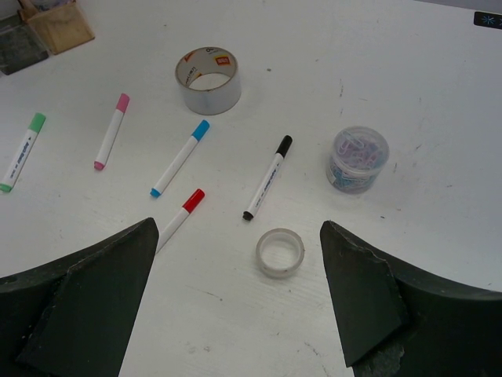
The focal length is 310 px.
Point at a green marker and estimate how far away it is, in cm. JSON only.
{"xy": [9, 180], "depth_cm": 39.4}
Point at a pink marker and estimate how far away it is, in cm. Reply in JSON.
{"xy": [102, 159], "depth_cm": 39.8}
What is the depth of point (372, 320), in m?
0.088
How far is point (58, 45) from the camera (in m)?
0.490
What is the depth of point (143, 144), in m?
0.414
